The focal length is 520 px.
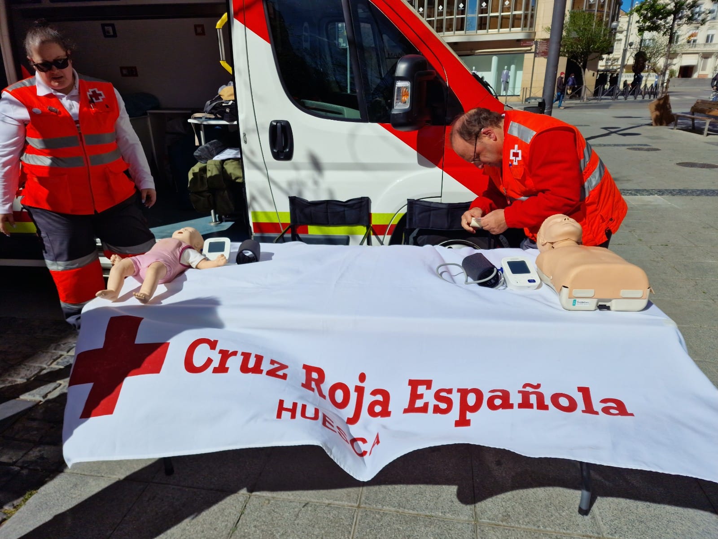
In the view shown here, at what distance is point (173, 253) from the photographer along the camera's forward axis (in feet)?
8.22

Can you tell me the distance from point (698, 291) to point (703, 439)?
3445 mm

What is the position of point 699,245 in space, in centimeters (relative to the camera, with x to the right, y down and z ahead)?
(377, -26, 578)

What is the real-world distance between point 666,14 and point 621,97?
705 centimetres

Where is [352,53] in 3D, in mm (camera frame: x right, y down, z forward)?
(-40, -1412, 3410)

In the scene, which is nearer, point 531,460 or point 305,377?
point 305,377

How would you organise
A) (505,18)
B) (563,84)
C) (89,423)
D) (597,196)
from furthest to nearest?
(505,18), (563,84), (597,196), (89,423)

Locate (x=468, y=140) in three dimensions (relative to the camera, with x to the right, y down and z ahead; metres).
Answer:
(0.58, -0.67, 2.74)

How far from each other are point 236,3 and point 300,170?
112cm

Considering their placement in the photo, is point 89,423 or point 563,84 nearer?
point 89,423

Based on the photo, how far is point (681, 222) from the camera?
6645 mm

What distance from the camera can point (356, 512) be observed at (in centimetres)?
225

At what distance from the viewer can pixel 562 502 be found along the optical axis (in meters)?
2.29

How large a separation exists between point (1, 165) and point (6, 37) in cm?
137

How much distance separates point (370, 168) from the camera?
3.60 meters

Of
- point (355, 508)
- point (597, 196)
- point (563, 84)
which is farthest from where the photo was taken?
point (563, 84)

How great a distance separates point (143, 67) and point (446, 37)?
33187 mm

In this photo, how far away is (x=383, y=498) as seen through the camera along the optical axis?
2324 millimetres

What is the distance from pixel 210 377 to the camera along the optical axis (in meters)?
1.96

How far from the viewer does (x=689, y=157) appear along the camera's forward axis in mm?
10984

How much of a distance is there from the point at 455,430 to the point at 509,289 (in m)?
0.74

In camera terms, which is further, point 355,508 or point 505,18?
point 505,18

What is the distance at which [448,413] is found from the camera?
1876mm
